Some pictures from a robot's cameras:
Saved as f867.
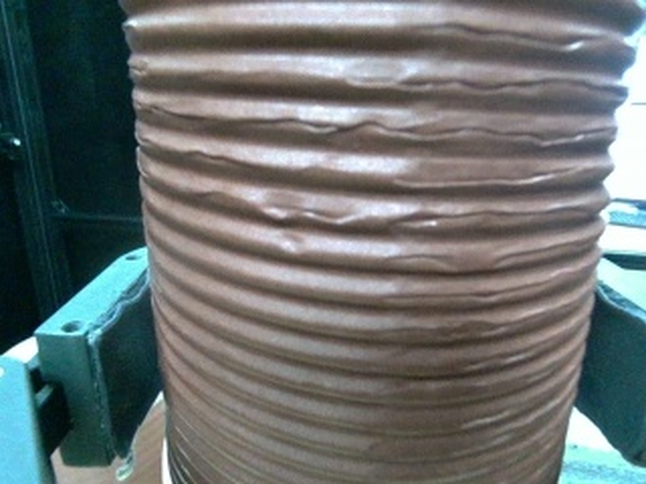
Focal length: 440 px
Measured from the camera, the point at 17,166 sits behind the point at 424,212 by 44.2 in.
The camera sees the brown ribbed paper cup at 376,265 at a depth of 2.0 in.
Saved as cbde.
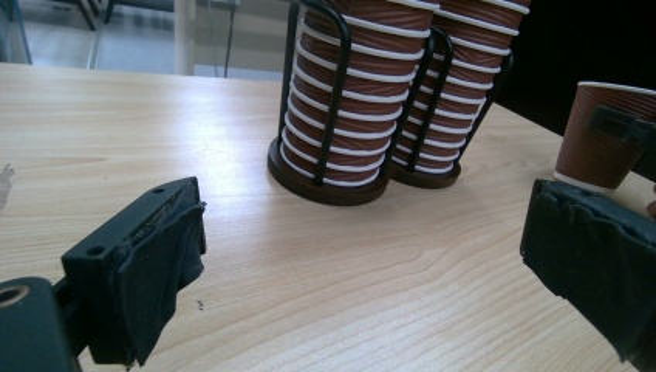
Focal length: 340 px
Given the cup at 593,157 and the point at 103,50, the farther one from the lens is the point at 103,50.
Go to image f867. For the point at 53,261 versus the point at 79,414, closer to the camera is the point at 79,414.
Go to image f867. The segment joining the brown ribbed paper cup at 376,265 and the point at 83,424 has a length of 2.2 in.
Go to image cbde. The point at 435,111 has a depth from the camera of 11.1 in.
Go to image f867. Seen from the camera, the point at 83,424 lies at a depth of 2.8 in.
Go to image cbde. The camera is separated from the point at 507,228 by 11.3 in.
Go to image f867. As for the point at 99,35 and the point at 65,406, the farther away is the point at 99,35.
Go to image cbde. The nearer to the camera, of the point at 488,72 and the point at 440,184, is the point at 488,72.
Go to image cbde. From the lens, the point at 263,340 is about 6.1 in away.
